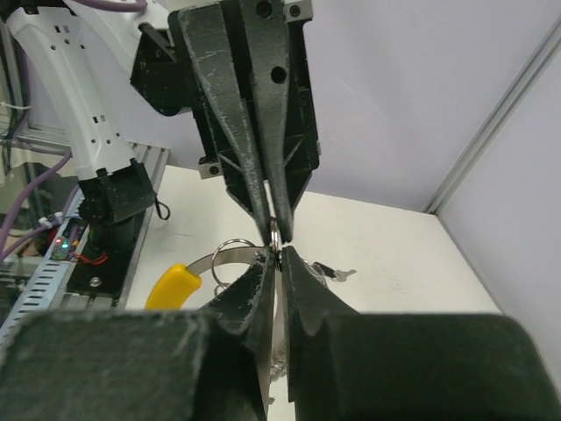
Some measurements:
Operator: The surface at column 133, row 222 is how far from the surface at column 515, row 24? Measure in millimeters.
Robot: It's about 811 mm.
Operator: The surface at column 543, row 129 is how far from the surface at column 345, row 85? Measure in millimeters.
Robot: It's about 413 mm.
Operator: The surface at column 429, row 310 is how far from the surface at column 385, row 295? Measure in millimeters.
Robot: It's about 91 mm.
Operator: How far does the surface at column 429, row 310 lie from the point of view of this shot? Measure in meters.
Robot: Approximately 0.634 m.
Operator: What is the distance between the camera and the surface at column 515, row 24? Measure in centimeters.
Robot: 67.4 cm or so.
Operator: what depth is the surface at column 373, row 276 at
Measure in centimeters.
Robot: 66.0 cm.
